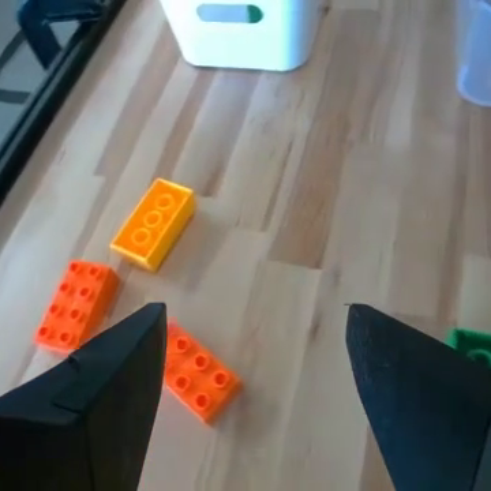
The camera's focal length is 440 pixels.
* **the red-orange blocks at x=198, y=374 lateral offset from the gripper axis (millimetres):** left 26
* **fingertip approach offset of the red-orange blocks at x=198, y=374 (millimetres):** 123
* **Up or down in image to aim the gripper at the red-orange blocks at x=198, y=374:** down
